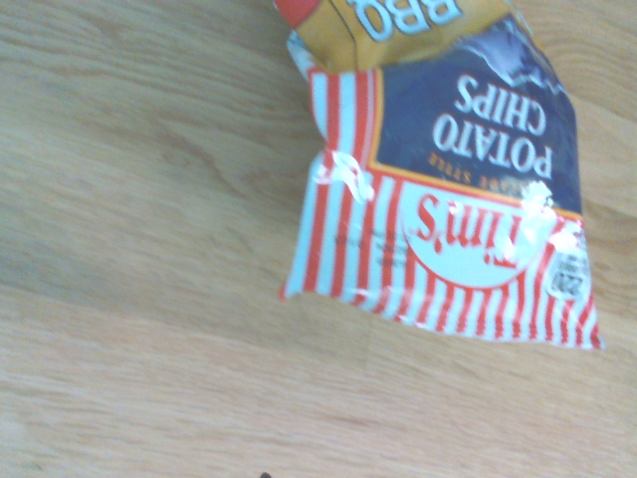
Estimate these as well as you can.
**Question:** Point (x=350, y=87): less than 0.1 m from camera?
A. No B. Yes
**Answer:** A. No

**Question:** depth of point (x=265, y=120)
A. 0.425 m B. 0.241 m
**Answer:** B. 0.241 m

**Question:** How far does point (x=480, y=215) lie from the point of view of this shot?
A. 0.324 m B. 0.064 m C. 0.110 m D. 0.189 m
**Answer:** D. 0.189 m

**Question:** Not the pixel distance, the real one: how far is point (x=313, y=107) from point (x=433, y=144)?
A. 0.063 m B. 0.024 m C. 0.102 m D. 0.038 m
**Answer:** D. 0.038 m

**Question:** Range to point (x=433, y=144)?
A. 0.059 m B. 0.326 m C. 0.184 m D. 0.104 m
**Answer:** C. 0.184 m

